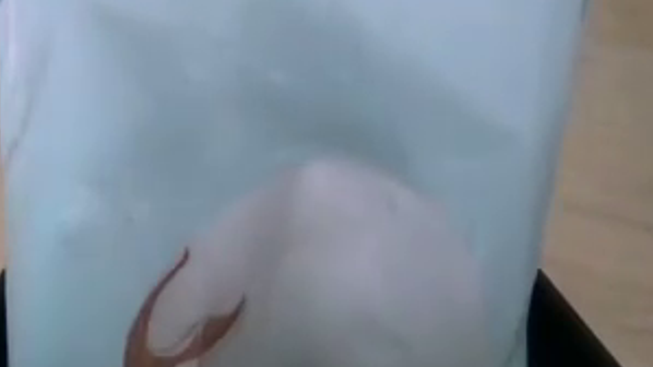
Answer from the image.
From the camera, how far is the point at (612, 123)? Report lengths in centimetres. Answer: 28.2 cm
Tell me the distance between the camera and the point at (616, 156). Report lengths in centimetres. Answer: 27.7 cm
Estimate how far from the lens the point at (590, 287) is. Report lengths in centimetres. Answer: 25.6 cm
